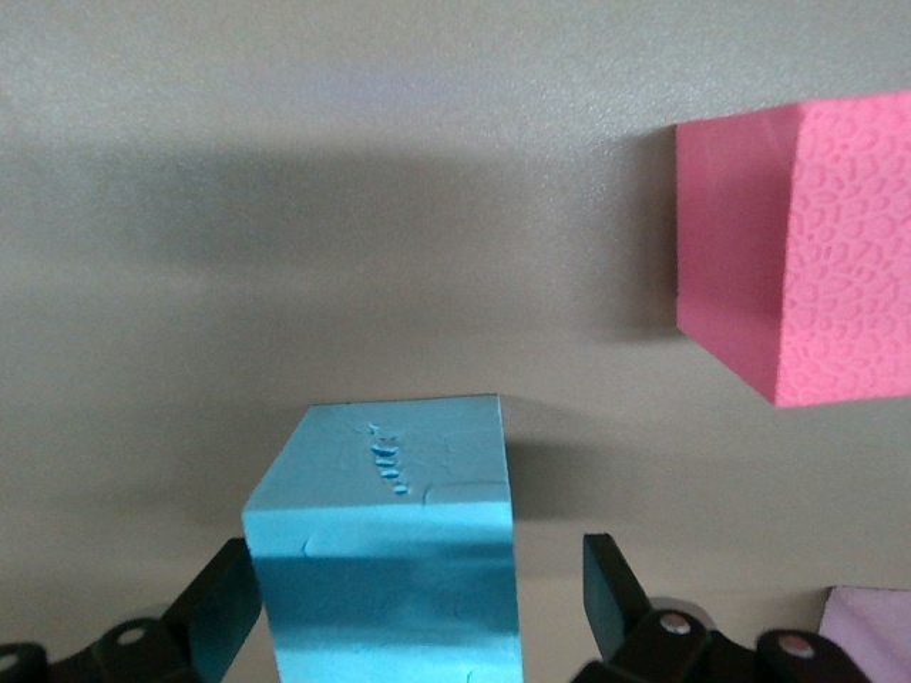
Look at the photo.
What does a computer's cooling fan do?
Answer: It moves air to carry heat away from the parts inside.
How far are you from the blue block located at 385,569? Measure from the fingertips. Use millimetres.
Answer: 41
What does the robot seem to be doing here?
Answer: Picking up a block
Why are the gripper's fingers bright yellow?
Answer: They're black, not yellow.
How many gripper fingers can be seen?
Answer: Two gripper fingers can be seen.
